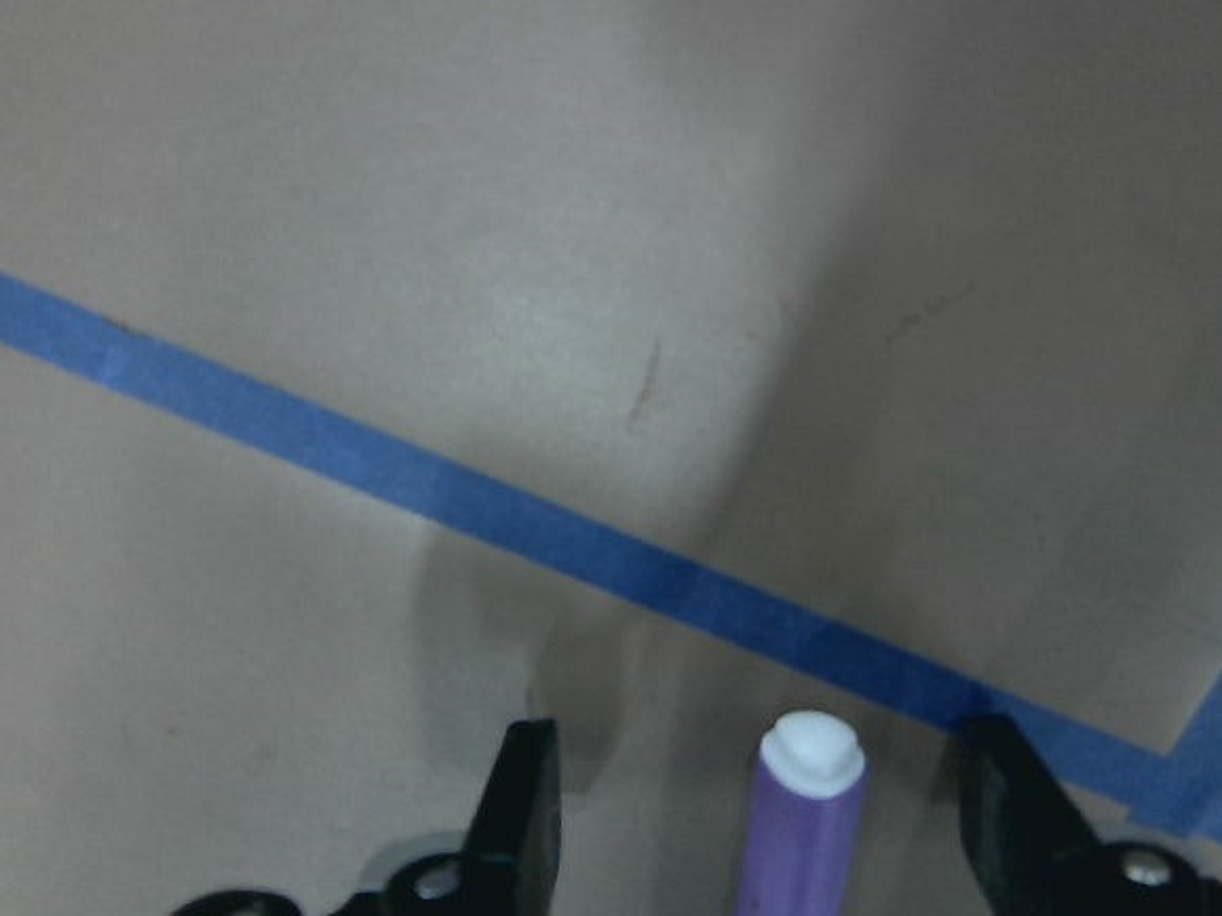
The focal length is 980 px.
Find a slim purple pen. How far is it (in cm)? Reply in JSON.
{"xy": [809, 767], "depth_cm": 14.1}
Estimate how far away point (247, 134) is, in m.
0.130
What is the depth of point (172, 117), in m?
0.130
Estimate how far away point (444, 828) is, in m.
0.159
